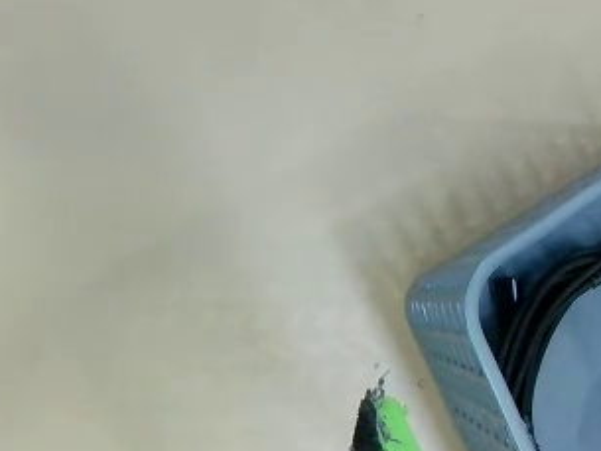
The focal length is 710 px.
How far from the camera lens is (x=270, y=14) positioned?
0.371 meters

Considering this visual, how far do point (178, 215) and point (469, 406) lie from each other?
171mm

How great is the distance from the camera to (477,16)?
0.385m

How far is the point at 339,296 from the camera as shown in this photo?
36.5cm

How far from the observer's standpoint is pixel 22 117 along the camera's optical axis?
35.2 cm

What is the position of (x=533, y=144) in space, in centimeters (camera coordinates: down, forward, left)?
(-4.4, 38.3, -13.1)

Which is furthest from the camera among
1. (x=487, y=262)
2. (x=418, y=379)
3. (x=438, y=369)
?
(x=418, y=379)

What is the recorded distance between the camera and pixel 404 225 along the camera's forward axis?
1.218 feet

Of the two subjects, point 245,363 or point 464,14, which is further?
point 464,14

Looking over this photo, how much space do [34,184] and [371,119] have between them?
0.180 meters

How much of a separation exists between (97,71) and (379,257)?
17.6 centimetres

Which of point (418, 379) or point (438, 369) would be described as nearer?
point (438, 369)

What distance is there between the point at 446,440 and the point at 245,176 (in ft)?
0.578

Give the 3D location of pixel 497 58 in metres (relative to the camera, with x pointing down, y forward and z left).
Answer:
(-0.092, 0.384, -0.113)

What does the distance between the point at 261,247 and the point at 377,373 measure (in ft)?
0.293

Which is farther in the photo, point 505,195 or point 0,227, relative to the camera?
point 505,195

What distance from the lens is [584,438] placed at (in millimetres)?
373

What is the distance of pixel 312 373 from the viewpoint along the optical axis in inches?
14.20

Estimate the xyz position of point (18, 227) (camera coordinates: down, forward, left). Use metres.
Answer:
(0.001, 0.348, 0.145)

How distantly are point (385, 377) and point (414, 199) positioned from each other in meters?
0.093

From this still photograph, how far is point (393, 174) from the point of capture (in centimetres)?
37.2

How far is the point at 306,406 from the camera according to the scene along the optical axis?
35.9 centimetres

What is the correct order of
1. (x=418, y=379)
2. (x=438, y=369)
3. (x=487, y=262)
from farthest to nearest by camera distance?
(x=418, y=379)
(x=438, y=369)
(x=487, y=262)
